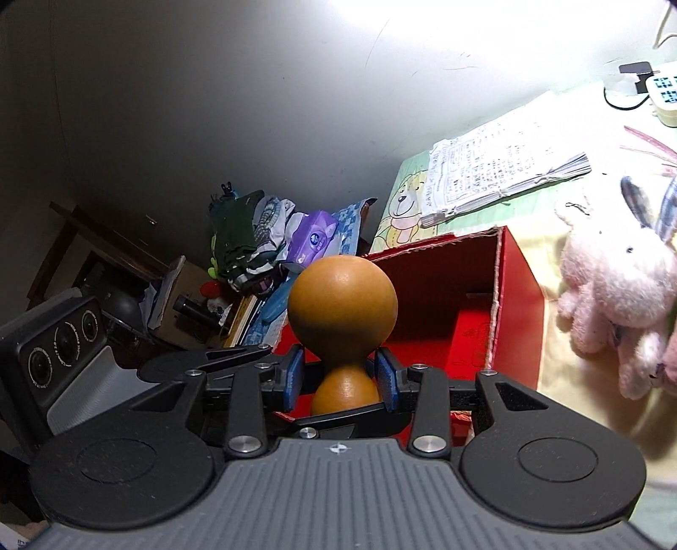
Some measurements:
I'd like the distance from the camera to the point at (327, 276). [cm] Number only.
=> 12.9
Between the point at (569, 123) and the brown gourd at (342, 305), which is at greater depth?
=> point at (569, 123)
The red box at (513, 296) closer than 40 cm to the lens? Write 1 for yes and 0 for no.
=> 1
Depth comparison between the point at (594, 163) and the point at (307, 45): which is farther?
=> point at (307, 45)
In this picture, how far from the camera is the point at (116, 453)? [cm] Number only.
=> 4.4
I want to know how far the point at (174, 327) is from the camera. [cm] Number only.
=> 122.6
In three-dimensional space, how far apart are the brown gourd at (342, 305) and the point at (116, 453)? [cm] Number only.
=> 9.5
